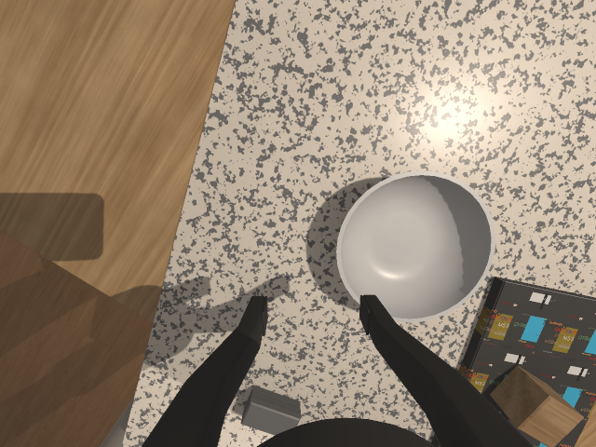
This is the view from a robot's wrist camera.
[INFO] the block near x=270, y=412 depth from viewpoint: 24.6 centimetres
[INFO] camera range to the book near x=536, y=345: 24.2 centimetres
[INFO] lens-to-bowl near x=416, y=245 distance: 23.2 centimetres
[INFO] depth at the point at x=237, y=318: 25.0 centimetres
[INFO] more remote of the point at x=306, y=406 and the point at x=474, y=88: the point at x=306, y=406
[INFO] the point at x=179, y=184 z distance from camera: 22.8 centimetres
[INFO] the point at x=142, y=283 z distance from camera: 24.5 centimetres
